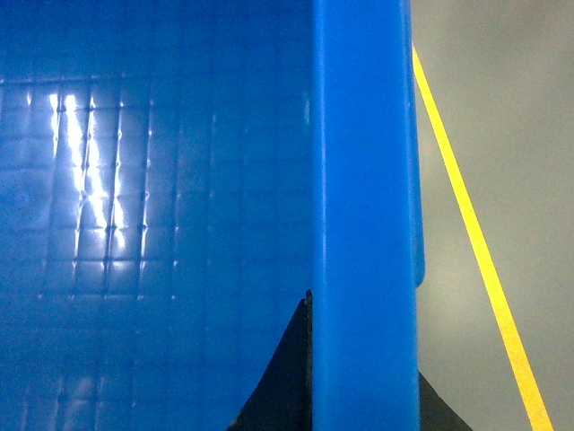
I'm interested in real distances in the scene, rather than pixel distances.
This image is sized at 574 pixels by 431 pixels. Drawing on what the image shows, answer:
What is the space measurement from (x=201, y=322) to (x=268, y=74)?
0.163 metres

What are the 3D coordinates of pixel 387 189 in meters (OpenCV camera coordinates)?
(0.017, -0.006, 0.063)

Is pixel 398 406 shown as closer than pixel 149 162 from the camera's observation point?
Yes

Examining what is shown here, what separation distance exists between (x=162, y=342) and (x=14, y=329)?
0.102 metres

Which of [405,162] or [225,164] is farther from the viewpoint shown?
[225,164]

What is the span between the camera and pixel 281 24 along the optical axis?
243 millimetres

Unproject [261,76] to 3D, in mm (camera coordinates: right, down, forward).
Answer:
(-21, -97, 236)

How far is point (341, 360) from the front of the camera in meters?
0.061

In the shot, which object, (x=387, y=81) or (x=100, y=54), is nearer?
(x=387, y=81)

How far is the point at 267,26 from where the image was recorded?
0.242m

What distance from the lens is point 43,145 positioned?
24.3 cm

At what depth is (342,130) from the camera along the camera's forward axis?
66 mm

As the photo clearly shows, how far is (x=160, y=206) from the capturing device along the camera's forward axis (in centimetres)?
21.8

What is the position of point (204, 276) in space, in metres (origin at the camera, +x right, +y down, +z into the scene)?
(-0.052, 0.031, 0.210)

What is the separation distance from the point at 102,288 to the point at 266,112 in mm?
150

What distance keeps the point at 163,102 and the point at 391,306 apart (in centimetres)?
21.7

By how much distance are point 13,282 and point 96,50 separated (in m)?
0.166

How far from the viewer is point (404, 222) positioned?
0.062 m

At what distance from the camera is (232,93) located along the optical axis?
0.232 metres

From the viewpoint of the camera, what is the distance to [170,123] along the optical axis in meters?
0.226

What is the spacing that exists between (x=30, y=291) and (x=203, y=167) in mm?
139
